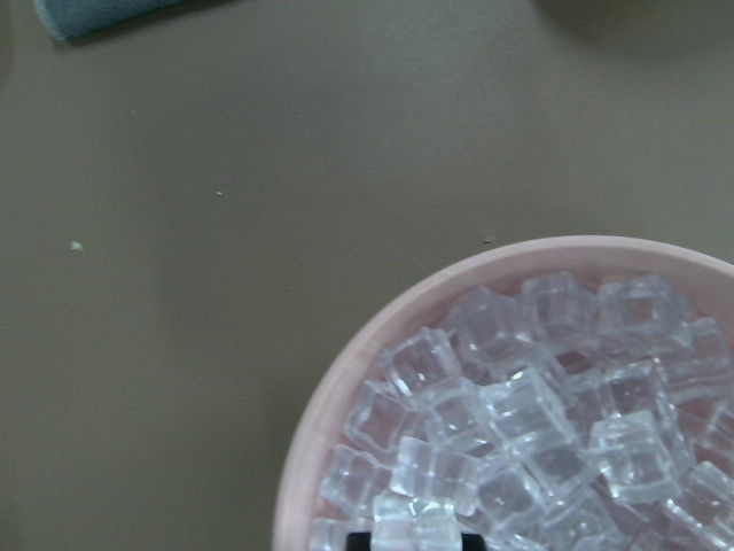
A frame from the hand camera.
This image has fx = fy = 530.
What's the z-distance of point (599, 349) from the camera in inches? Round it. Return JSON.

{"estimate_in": 8}

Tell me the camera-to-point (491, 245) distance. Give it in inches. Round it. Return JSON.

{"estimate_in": 11}

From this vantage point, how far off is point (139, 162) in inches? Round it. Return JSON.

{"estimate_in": 11}

